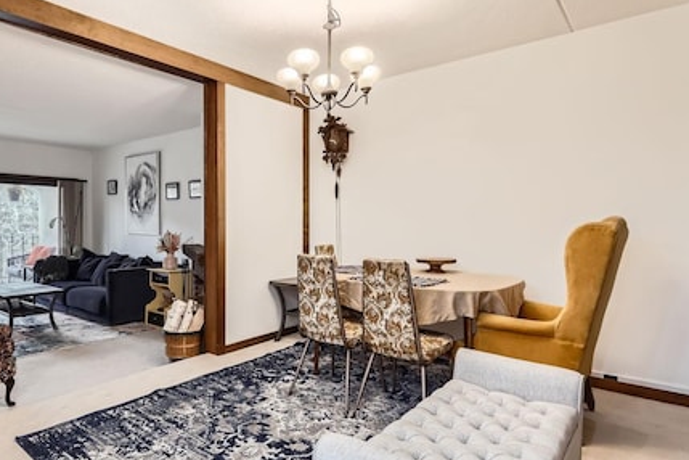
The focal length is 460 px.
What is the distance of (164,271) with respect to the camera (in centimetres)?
469

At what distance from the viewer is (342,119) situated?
486 centimetres

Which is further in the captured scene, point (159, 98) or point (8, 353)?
point (159, 98)

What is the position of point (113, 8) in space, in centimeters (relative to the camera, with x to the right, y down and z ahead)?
(-156, -149, 291)

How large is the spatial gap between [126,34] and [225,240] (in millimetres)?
1838

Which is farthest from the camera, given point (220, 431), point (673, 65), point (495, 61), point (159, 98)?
point (159, 98)

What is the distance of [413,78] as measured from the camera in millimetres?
4499

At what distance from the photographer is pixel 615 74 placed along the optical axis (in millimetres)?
3611

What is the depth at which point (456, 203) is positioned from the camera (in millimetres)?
4264

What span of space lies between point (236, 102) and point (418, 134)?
1739mm

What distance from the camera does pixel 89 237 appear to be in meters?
7.72

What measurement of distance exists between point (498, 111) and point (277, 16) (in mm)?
2016

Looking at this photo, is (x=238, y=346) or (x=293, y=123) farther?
(x=293, y=123)

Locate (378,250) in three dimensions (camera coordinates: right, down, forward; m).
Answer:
(0.31, 0.21, 4.68)

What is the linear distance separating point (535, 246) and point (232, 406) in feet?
8.75

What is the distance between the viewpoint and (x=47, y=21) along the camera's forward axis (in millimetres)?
2710

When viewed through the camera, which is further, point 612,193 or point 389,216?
point 389,216

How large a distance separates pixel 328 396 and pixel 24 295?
11.5 ft

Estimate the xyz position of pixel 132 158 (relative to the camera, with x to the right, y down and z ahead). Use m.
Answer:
(-3.50, -1.18, 7.13)

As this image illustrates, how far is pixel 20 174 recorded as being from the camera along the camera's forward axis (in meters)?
6.81

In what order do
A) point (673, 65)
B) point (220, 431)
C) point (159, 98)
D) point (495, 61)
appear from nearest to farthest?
1. point (220, 431)
2. point (673, 65)
3. point (495, 61)
4. point (159, 98)

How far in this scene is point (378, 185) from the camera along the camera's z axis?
15.4 ft

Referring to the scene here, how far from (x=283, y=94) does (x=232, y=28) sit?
57.5 inches
